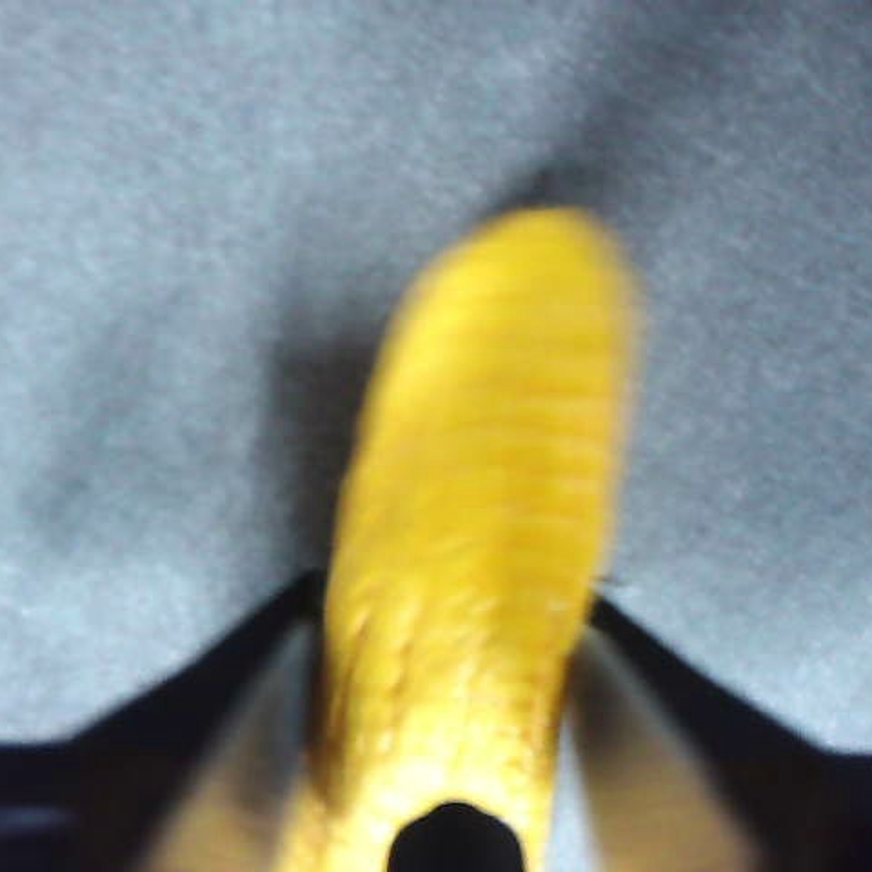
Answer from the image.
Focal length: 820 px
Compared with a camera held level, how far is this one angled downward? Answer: ~72°
